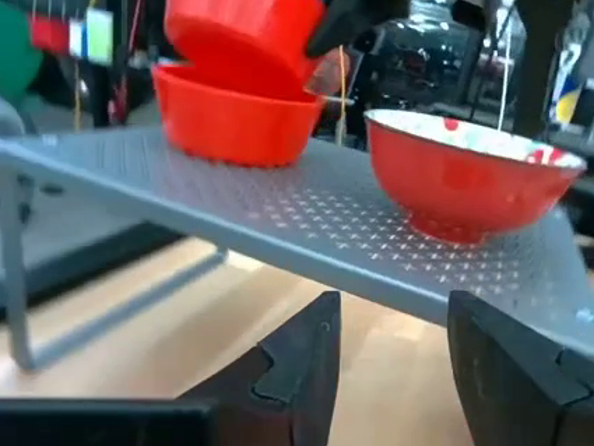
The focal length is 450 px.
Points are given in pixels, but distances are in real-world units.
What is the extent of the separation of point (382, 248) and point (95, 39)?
2.89 metres

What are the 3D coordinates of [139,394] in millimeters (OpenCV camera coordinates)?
(-105, 116, 316)

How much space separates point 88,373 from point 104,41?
274.9cm

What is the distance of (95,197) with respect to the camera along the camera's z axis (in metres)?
0.25

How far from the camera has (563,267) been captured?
0.23 m

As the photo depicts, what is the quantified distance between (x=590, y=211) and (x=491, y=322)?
1149 millimetres

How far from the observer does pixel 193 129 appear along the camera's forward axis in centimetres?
31.7

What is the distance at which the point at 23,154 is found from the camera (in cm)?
27.0

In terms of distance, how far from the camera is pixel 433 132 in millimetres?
289

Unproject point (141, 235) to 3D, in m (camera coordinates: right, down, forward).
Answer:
(-0.167, 0.014, 0.518)

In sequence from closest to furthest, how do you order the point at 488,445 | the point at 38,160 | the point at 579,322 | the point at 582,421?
the point at 582,421 < the point at 488,445 < the point at 579,322 < the point at 38,160

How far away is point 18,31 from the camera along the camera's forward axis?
11.464ft

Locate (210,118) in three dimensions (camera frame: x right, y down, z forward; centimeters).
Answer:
(-5.6, -7.0, 31.1)

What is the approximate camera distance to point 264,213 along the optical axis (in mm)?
240

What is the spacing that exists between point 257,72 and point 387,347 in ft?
0.83

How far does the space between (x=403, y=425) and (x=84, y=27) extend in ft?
9.52

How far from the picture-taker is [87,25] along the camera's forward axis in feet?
8.67

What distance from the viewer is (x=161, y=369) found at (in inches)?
13.44

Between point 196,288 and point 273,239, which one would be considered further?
point 196,288

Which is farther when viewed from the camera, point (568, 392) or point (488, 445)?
point (488, 445)

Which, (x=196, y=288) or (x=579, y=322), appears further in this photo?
(x=196, y=288)

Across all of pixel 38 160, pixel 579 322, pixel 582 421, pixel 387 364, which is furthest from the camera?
pixel 387 364

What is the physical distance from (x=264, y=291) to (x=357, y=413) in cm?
17.5
